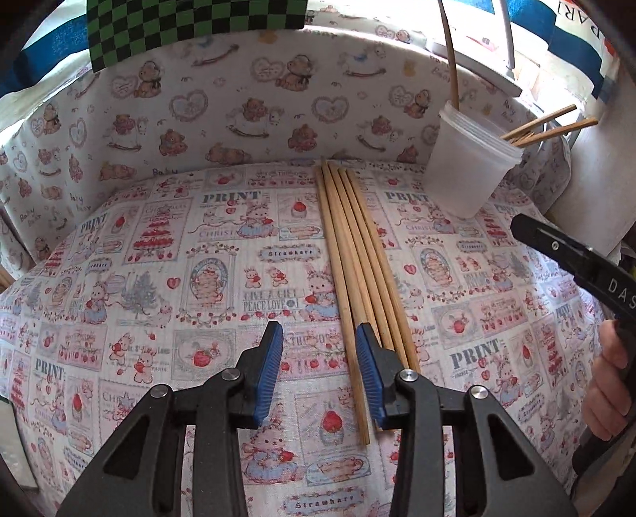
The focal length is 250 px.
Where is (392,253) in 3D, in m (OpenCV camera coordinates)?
(0.061, -0.009, 0.189)

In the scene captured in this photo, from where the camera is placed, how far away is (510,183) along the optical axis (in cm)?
30.3

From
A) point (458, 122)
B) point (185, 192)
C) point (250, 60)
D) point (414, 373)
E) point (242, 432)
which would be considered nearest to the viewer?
point (414, 373)

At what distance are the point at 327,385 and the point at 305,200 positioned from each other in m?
0.153

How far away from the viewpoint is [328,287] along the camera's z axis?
0.164m

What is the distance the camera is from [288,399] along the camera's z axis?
4.75 inches

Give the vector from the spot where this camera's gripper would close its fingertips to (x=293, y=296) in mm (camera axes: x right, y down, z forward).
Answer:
(-15, -15, 27)

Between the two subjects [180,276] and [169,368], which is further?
[180,276]

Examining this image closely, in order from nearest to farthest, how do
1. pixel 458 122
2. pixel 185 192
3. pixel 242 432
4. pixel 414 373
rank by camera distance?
1. pixel 414 373
2. pixel 242 432
3. pixel 458 122
4. pixel 185 192

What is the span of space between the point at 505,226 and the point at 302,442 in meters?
0.316

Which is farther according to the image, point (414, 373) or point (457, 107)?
point (457, 107)

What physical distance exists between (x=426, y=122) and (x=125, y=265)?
0.332 metres

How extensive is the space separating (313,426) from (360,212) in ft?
0.548

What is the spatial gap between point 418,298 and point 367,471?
4.82 inches

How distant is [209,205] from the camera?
7.77 inches

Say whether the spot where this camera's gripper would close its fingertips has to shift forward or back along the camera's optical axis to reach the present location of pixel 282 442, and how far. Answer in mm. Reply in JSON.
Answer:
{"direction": "back", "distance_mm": 25}

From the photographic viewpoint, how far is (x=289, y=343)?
0.457 feet

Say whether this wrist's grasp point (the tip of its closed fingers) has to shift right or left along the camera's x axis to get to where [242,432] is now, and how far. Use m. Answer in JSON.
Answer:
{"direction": "left", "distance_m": 0.040}

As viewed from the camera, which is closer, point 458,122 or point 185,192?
point 458,122

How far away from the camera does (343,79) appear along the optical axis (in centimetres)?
17.4

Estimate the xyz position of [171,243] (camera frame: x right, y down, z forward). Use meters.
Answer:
(-0.115, -0.017, 0.170)

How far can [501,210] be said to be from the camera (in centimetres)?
26.0

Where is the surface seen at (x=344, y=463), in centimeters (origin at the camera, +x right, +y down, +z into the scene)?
(1.5, 10.8, 10.1)

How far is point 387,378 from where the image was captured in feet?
0.242

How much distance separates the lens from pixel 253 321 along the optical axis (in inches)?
5.70

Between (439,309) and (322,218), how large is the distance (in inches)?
4.64

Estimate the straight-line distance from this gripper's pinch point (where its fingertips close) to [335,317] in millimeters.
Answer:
25
